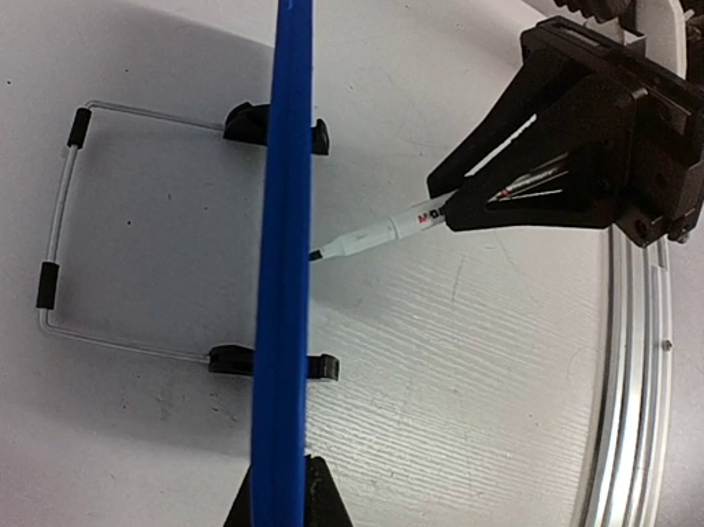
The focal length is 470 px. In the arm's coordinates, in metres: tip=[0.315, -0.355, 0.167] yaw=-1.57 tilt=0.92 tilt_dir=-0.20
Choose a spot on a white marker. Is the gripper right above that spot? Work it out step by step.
White marker: at (428, 214)
Going straight down, the gripper lands at: (219, 456)
Error right in the image: about 0.060 m
Error up in the image: about 0.087 m
Image right, in the arm's axes = (cos(yaw), sin(yaw)) = (cos(-1.57), sin(-1.57)) = (0.001, -1.000)
Image up, in the arm's axes = (-sin(yaw), cos(yaw)) = (1.000, 0.001)
Move = error right * image right + error up * image up = 0.060 * (0.001, -1.000) + 0.087 * (1.000, 0.001) = (0.087, -0.060) m
New position = tip + move = (0.315, -0.355) + (0.087, -0.060) = (0.402, -0.415) m
Length of the move = sqrt(0.087^2 + (-0.060)^2) = 0.106 m
Lined up (within 0.02 m)? 0.106 >= 0.02, so no
